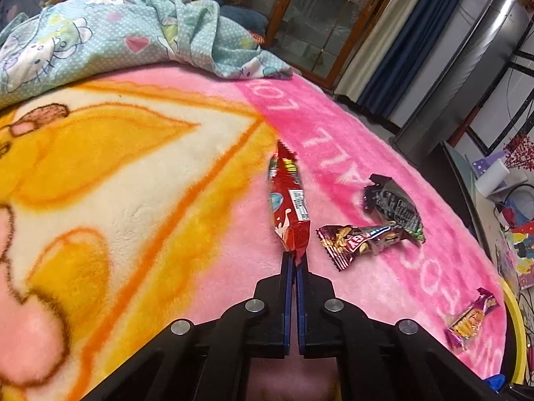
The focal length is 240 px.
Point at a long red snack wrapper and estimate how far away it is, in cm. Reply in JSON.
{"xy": [292, 223], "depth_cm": 12.9}
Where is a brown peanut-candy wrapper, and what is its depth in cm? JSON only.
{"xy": [464, 329], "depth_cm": 14.2}
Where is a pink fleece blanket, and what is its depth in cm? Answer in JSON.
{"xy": [128, 187], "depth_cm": 12.3}
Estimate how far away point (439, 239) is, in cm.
22.2
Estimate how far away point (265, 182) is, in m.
0.173
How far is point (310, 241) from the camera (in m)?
0.154
